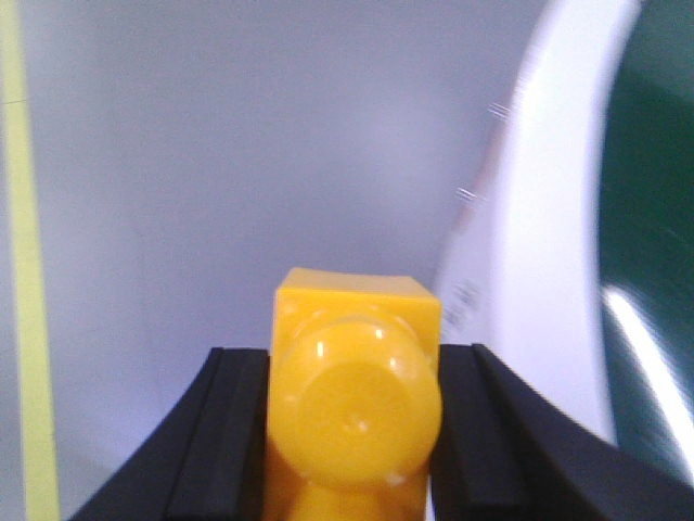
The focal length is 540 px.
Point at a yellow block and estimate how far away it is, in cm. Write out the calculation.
Position in the image: (355, 396)
Edge pixels: (269, 394), (440, 400)
Apparent size = √((440 - 269)² + (400 - 394)²) = 171 px
Real size ≈ 3.2 cm
Depth = focal length · real size / apparent size = 540 · 3.2 / 171 = 10.1 cm
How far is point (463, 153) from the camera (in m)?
1.437
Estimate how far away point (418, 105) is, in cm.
149.1
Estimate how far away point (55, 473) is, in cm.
99.6
